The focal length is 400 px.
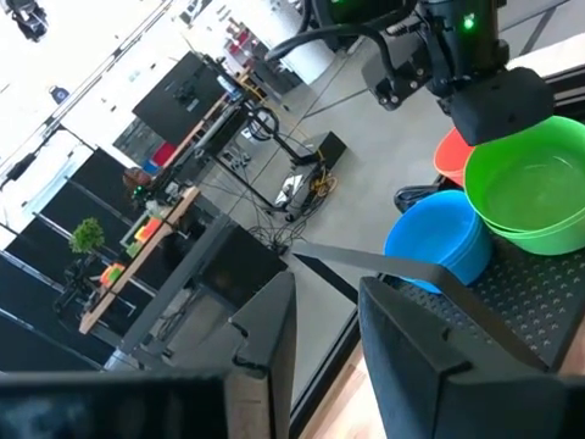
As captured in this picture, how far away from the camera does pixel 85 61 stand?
3927 mm

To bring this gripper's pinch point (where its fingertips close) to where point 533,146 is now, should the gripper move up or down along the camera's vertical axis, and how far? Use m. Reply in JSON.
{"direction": "up", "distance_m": 0.096}

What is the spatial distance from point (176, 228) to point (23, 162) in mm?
1834

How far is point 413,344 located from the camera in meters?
0.068

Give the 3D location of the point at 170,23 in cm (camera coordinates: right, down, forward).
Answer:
(-133.9, -214.0, 431.4)

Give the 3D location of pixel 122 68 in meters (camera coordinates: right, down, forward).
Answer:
(-1.778, -1.575, 4.125)

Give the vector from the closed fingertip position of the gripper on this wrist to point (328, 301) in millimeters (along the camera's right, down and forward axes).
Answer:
(191, 439, 2092)

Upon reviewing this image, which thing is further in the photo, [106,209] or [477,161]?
[106,209]

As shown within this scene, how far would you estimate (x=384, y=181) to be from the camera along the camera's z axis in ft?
8.666

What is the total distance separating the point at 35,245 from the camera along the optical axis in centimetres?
374.8

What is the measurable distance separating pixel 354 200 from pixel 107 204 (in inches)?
97.61

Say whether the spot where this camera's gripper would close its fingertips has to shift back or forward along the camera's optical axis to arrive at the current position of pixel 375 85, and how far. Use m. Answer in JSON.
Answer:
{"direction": "forward", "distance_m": 0.226}

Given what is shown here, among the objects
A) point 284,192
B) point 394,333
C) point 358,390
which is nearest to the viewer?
point 394,333

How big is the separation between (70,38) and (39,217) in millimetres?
1756

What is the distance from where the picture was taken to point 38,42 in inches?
144.65

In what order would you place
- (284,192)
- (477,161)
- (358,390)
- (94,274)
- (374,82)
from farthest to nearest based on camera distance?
(284,192) → (94,274) → (358,390) → (477,161) → (374,82)

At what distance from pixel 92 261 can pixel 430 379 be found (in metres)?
3.406

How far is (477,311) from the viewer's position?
27.2cm

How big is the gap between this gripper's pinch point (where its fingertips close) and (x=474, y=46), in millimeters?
277

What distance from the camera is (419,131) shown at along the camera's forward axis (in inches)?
107.95

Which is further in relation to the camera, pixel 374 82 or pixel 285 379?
pixel 374 82

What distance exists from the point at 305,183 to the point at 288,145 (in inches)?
18.26

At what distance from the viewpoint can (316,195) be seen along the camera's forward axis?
10.886 ft

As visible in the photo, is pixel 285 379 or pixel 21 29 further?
pixel 21 29

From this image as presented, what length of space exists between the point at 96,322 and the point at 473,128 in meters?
3.023

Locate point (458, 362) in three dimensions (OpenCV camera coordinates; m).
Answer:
(0.026, 0.022, 0.061)

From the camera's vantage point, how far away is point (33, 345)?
402.3 centimetres
